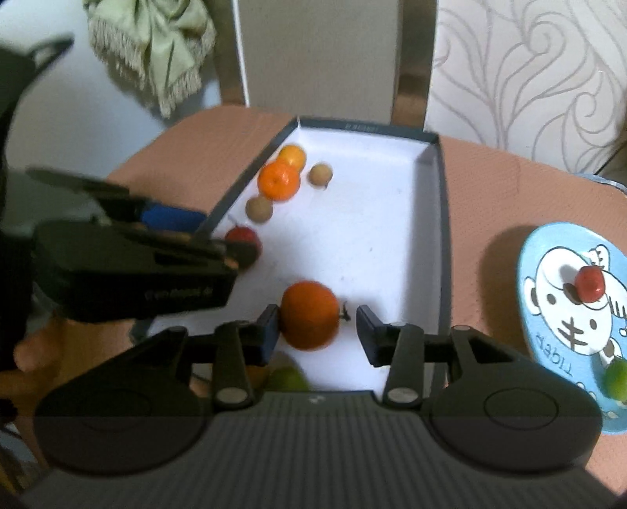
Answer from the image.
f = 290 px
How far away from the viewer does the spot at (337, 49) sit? 15.5in
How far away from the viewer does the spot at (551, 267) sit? 7.9in
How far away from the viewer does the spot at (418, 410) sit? 2.1in
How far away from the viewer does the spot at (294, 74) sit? 17.6in
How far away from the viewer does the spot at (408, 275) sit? 8.4in
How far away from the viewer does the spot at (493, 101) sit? 15.9in
